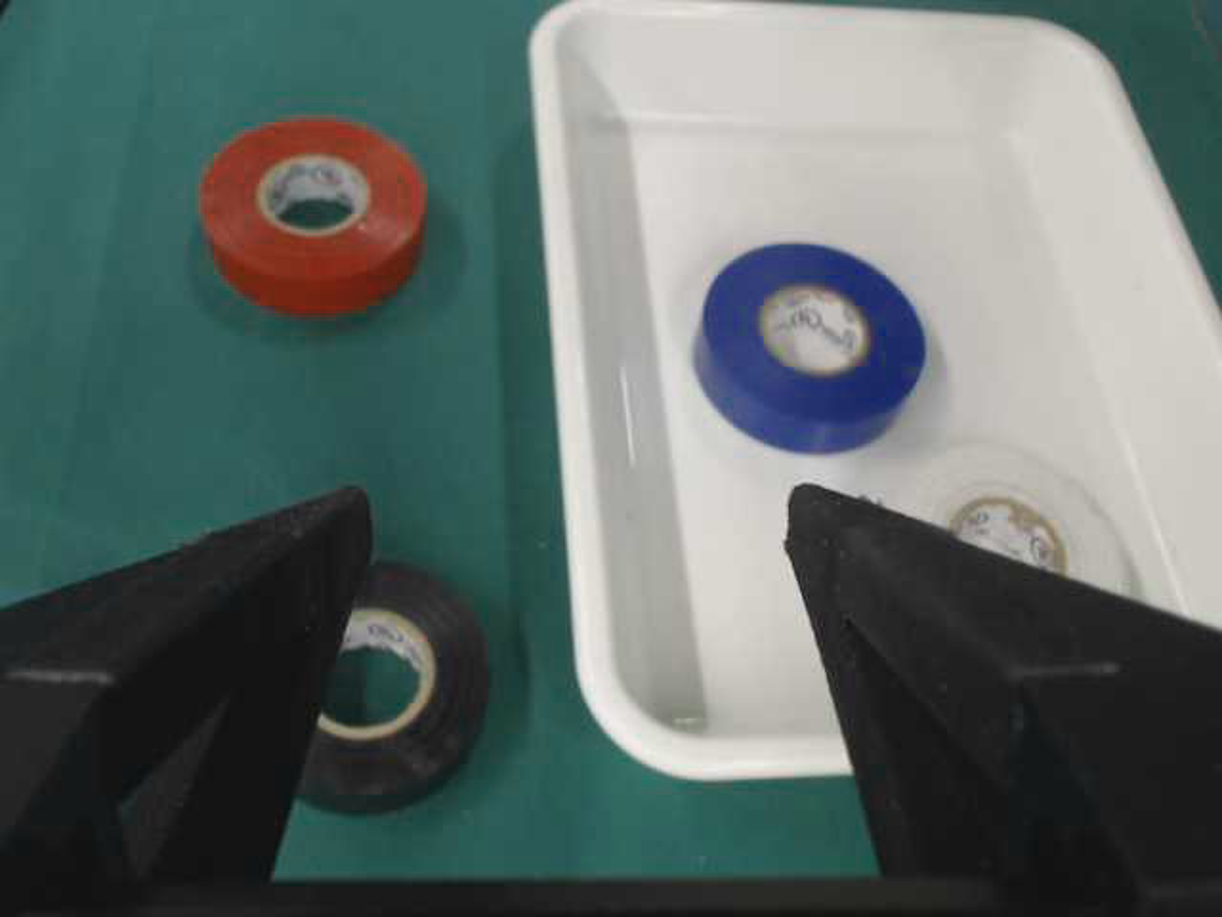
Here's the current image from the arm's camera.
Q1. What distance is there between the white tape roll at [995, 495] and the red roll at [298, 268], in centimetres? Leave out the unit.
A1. 22.4

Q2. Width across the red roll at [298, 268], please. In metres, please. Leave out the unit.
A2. 0.069

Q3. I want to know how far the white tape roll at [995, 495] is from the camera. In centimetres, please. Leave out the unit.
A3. 37.2

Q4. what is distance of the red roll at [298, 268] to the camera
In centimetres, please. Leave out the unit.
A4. 38.5

